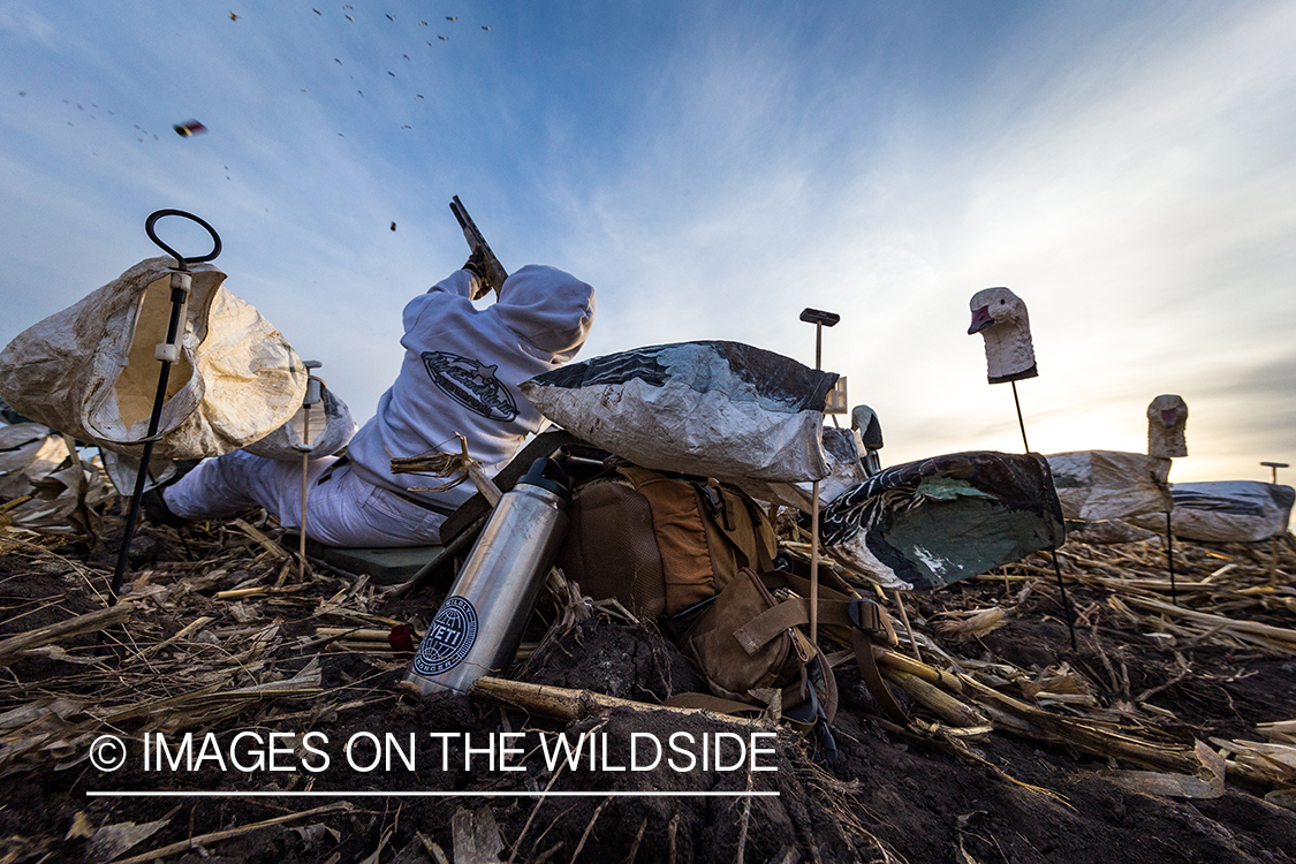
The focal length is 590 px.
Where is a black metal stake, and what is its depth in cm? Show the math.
Pixel: (163, 381)
Endpoints: (115, 603), (189, 214)
Size in pixels = sqrt((189 - 115)^2 + (603 - 214)^2) = 396 px
True size: about 63.2 cm
Distance = focal length * true size / size in pixels = 590 * 63.2 / 396 = 94.2 cm
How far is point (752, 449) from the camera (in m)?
0.912
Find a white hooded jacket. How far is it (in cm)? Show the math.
Pixel: (472, 376)
Endpoints: (371, 482), (566, 274)
Size in pixels = sqrt((566 - 371)^2 + (482 - 274)^2) = 285 px
True size: about 73.9 cm
Distance = focal length * true size / size in pixels = 590 * 73.9 / 285 = 153.0 cm
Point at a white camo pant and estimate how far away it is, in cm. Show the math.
Pixel: (325, 501)
Endpoints: (169, 486), (439, 524)
Size in pixels = sqrt((439 - 169)^2 + (524 - 486)^2) = 273 px
True size: about 73.4 cm
Distance = focal length * true size / size in pixels = 590 * 73.4 / 273 = 158.6 cm
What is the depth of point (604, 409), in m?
0.972
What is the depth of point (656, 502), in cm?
102.9
